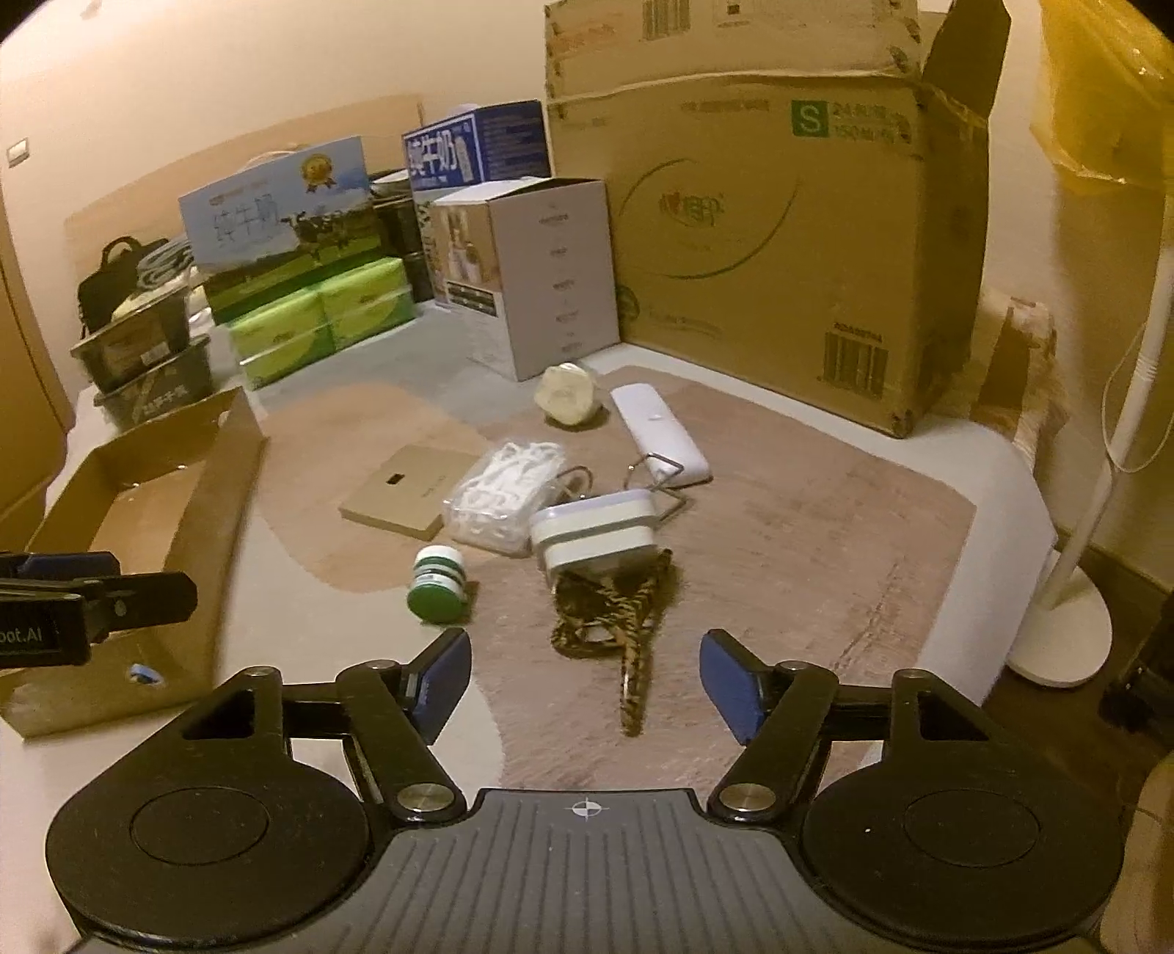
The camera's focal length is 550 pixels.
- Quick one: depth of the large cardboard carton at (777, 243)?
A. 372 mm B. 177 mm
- A
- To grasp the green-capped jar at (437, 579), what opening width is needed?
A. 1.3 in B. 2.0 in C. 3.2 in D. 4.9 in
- A
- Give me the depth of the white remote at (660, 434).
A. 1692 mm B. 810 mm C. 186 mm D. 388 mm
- D
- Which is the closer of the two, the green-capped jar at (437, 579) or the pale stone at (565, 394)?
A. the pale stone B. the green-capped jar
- B
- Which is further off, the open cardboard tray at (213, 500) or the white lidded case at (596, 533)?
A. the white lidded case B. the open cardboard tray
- B
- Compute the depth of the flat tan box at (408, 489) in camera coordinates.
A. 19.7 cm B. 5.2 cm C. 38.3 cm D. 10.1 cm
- C
